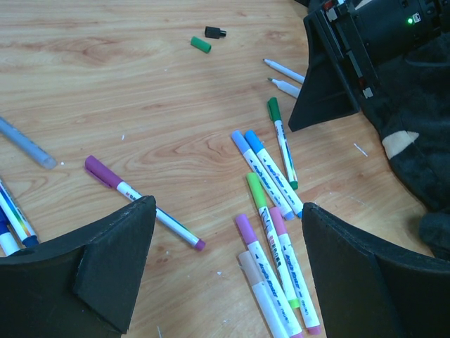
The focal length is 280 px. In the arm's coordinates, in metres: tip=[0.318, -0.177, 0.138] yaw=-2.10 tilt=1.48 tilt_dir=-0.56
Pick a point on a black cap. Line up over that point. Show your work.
Black cap: pixel (211, 32)
Spot straight below the gripper: (193, 267)
Error right in the picture ≈ -0.009 m (measured parallel to the ground, though from here the point appears right of the landing spot)
Error up in the picture ≈ 0.352 m
Picture right, in the arm's axes = (cos(yaw), sin(yaw)) = (cos(-2.10), sin(-2.10)) = (-0.505, -0.863)
Picture up, in the arm's axes = (-sin(yaw), cos(yaw)) = (0.863, -0.505)
Move = error right × picture right + error up × picture up = -0.009 × (-0.505, -0.863) + 0.352 × (0.863, -0.505) = (0.308, -0.170) m
Target = tip + move = (0.318, -0.177) + (0.308, -0.170) = (0.626, -0.347) m
Distance to move = √(0.308² + (-0.170)²) = 0.352 m
Lined up before moving (within 0.02 m)? 0.352 ≥ 0.02, so no
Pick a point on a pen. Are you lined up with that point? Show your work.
Pen: pixel (272, 105)
Spot straight below the gripper: (193, 267)
Error right in the picture ≈ 0.085 m
Error up in the picture ≈ 0.221 m
Picture right, in the arm's axes = (cos(yaw), sin(yaw)) = (cos(-2.10), sin(-2.10)) = (-0.505, -0.863)
Picture up, in the arm's axes = (-sin(yaw), cos(yaw)) = (0.863, -0.505)
Move = error right × picture right + error up × picture up = 0.085 × (-0.505, -0.863) + 0.221 × (0.863, -0.505) = (0.148, -0.185) m
Target = tip + move = (0.318, -0.177) + (0.148, -0.185) = (0.466, -0.362) m
Distance to move = √(0.148² + (-0.185)²) = 0.237 m
Lined up (within 0.02 m)? 0.237 ≥ 0.02, so no
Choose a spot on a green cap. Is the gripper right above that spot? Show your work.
Green cap: pixel (252, 177)
Spot straight below the gripper: (193, 267)
Error right in the picture ≈ 0.054 m
Error up in the picture ≈ 0.099 m
Picture right, in the arm's axes = (cos(yaw), sin(yaw)) = (cos(-2.10), sin(-2.10)) = (-0.505, -0.863)
Picture up, in the arm's axes = (-sin(yaw), cos(yaw)) = (0.863, -0.505)
Move = error right × picture right + error up × picture up = 0.054 × (-0.505, -0.863) + 0.099 × (0.863, -0.505) = (0.058, -0.097) m
Target = tip + move = (0.318, -0.177) + (0.058, -0.097) = (0.376, -0.274) m
Distance to move = √(0.058² + (-0.097)²) = 0.113 m
Lined up (within 0.02 m)? 0.113 ≥ 0.02, so no
